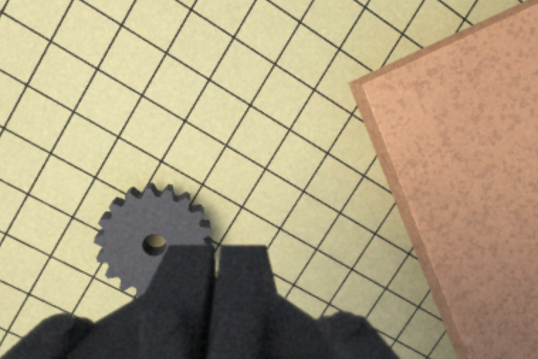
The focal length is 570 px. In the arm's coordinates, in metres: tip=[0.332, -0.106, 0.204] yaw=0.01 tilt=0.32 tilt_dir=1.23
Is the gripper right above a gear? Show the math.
Gear: pixel (142, 222)
Where the gripper would land: (211, 164)
Error right in the image: about -0.028 m
Error up in the image: about -0.021 m
Image right, in the arm's axes = (cos(yaw), sin(yaw)) = (cos(0.01), sin(0.01)) = (1.000, 0.010)
Image up, in the arm's axes = (-sin(yaw), cos(yaw)) = (-0.010, 1.000)
Move = error right * image right + error up * image up = -0.028 * (1.000, 0.010) + (-0.021) * (-0.010, 1.000) = (-0.028, -0.021) m
Target = tip + move = (0.332, -0.106) + (-0.028, -0.021) = (0.304, -0.127) m
Distance to move = sqrt((-0.028)^2 + (-0.021)^2) = 0.035 m
Lined up (within 0.02 m)? 0.035 >= 0.02, so no
